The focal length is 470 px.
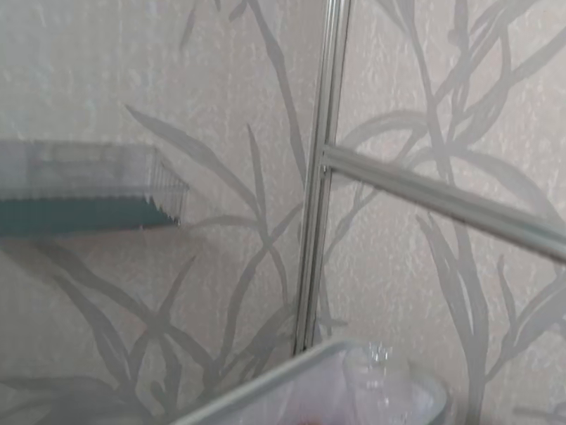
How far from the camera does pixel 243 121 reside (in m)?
0.80

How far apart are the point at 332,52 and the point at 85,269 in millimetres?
505

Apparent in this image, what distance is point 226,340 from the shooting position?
90.9cm

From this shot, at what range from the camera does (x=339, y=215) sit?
2.925 feet

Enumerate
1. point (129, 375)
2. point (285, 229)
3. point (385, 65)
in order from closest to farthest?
1. point (385, 65)
2. point (129, 375)
3. point (285, 229)

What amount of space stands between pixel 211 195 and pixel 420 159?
342 mm

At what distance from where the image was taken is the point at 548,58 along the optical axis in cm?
54.8

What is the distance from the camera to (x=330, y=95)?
2.803ft

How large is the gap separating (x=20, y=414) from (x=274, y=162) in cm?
50.4

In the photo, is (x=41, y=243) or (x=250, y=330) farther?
(x=250, y=330)

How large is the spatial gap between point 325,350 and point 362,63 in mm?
502

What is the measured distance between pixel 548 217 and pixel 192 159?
0.53 meters

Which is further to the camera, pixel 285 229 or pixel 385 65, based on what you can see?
pixel 285 229

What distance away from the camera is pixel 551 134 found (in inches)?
21.74

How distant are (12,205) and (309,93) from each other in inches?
18.48

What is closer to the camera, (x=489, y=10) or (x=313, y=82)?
(x=489, y=10)

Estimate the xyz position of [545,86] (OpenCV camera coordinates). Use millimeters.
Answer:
(333, -149, 553)

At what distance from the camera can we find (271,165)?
0.86m

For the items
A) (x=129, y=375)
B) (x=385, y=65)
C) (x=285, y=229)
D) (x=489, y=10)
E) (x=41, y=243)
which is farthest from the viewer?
(x=285, y=229)

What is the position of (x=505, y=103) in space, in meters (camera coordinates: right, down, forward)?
(0.302, -0.139, 0.600)

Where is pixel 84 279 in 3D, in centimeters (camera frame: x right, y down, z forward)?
(-27.1, 9.0, 73.7)

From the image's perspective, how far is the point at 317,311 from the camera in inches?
38.32

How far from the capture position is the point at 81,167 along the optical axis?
0.69 metres
